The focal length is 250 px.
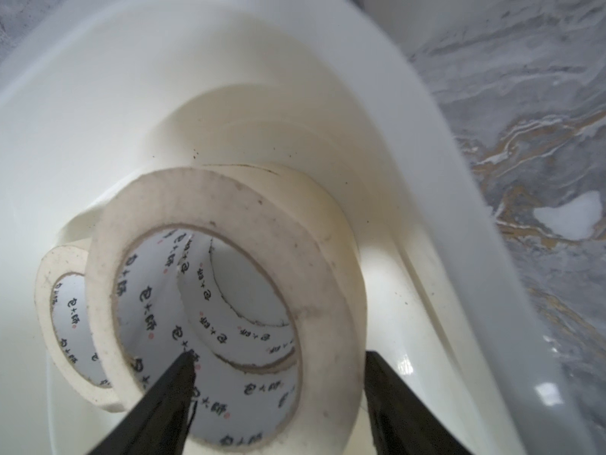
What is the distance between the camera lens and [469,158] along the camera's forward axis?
0.405ft

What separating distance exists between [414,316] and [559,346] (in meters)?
0.060

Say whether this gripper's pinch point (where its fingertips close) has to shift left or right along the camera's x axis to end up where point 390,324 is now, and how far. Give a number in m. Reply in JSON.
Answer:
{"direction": "right", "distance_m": 0.054}

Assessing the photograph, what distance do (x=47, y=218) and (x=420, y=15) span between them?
0.845 ft

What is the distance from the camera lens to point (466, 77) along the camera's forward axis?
0.118m

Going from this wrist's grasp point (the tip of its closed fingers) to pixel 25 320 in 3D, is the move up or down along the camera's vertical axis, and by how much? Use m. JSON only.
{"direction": "down", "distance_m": 0.025}

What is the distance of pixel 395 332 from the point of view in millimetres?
143

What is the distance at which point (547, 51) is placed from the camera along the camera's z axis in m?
0.110

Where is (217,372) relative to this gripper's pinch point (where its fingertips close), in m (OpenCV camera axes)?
(-0.032, 0.015, 0.022)

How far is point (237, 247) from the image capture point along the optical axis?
72 millimetres

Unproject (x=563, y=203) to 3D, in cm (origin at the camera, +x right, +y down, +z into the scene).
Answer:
(11.0, -1.0, 11.9)

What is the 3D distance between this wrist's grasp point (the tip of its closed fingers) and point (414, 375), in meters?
0.087

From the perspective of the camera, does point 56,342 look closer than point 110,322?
No

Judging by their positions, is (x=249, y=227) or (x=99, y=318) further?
(x=99, y=318)

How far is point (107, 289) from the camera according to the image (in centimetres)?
9.3

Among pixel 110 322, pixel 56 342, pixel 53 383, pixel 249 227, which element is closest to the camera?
pixel 249 227

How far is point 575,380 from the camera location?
0.128m

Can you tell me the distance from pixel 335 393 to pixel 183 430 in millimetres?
53

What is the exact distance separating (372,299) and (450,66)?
0.109m

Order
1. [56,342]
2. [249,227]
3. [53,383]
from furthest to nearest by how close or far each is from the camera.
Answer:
1. [53,383]
2. [56,342]
3. [249,227]

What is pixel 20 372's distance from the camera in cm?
19.1

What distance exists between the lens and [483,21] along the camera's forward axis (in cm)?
11.2

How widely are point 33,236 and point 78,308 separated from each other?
6.7 centimetres

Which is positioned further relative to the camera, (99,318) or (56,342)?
(56,342)

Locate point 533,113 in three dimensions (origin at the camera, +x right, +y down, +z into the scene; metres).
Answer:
(0.096, -0.045, 0.115)

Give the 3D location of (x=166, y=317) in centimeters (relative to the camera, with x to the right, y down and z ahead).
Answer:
(-6.7, 4.1, 11.9)

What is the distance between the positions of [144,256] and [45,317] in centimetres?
15.6
